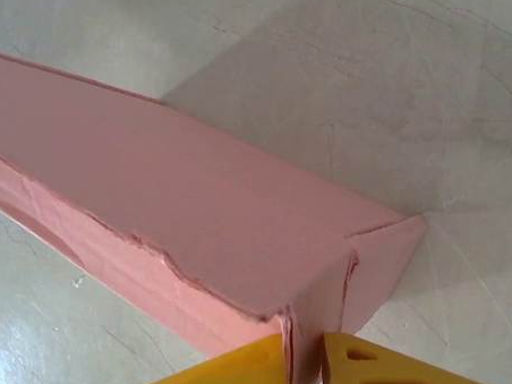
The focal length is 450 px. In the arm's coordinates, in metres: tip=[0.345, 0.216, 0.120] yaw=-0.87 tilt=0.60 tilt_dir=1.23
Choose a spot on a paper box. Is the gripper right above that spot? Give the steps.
Paper box: at (236, 246)
Where the gripper would land: (383, 286)
Offset right in the picture: about -0.010 m
Offset up in the picture: about 0.024 m
Picture right, in the arm's axes = (cos(yaw), sin(yaw)) = (cos(-0.87), sin(-0.87)) = (0.645, -0.764)
Picture up, in the arm's axes = (-sin(yaw), cos(yaw)) = (0.764, 0.645)
Move = offset right * picture right + offset up * picture up = -0.010 * (0.645, -0.764) + 0.024 * (0.764, 0.645) = (0.012, 0.023) m
New position = tip + move = (0.345, 0.216) + (0.012, 0.023) = (0.357, 0.239) m
Length of the move = sqrt(0.012^2 + 0.023^2) = 0.026 m
Lined up (within 0.02 m)? 0.026 >= 0.02, so no
